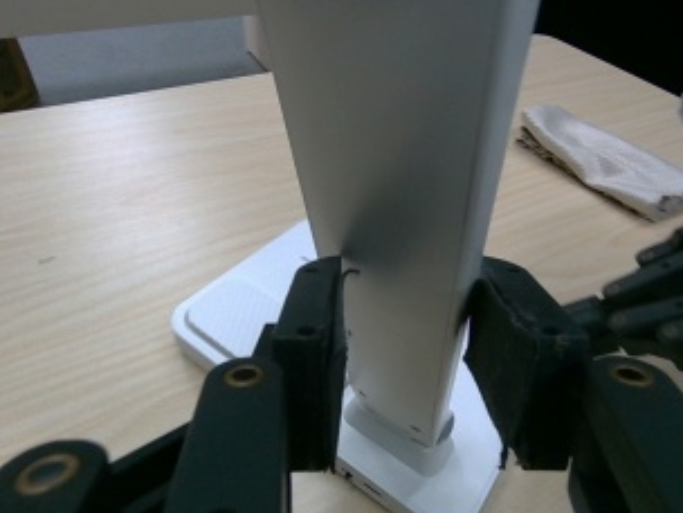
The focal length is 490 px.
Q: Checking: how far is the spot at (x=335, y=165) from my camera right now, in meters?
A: Its depth is about 0.09 meters.
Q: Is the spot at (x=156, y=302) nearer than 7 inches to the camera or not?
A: no
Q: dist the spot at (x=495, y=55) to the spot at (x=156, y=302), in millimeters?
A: About 257 millimeters apart.
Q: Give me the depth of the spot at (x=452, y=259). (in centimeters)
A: The spot at (x=452, y=259) sits about 8 centimeters away.
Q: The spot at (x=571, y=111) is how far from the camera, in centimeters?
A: I'd estimate 48 centimeters.
